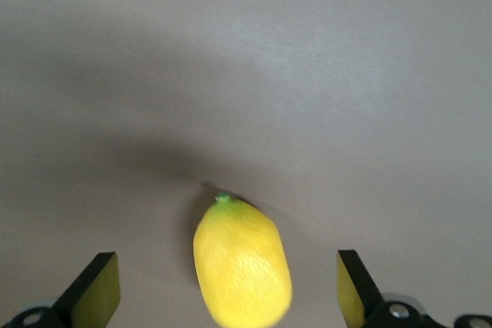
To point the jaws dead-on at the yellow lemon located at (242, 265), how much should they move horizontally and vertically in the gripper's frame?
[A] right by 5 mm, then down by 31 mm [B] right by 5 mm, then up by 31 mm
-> [A]
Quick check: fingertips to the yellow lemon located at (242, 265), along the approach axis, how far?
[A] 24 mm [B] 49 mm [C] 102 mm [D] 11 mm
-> [B]
